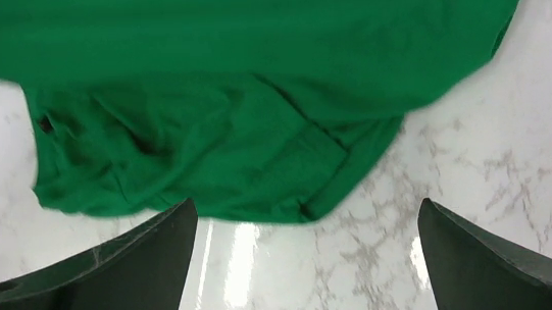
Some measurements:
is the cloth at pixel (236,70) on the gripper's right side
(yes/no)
No.
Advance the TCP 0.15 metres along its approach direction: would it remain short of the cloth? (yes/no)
Yes.
